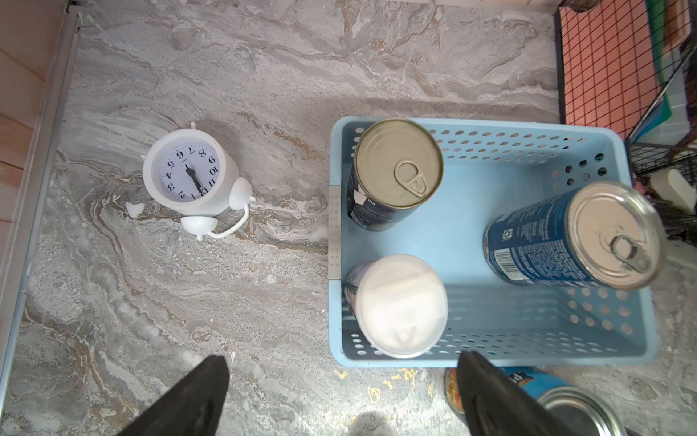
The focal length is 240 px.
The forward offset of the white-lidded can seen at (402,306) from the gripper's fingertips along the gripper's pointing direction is 0.06 metres.
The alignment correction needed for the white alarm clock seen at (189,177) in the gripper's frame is 0.17 metres to the left and 0.01 metres up.
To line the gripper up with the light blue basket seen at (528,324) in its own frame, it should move 0.22 metres to the right and 0.14 metres down.
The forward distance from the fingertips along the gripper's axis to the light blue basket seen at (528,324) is 0.15 metres.
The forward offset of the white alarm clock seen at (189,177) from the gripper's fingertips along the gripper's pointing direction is 0.20 metres.
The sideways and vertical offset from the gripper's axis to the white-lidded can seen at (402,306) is 0.04 metres to the right and 0.04 metres down.
